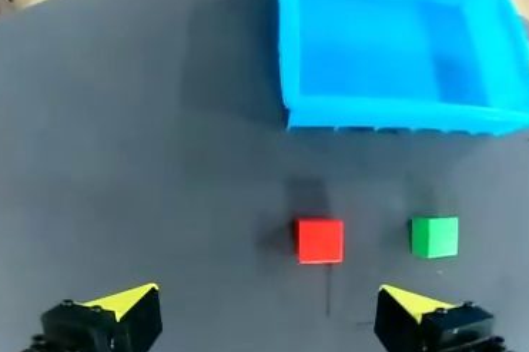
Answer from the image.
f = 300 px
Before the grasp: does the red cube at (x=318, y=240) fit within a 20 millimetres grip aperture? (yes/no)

No

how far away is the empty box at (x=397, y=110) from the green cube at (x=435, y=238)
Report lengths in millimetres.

Approx. 102 millimetres

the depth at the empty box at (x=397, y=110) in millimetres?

Approx. 172 millimetres

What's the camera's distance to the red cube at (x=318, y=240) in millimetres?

Approx. 198 millimetres

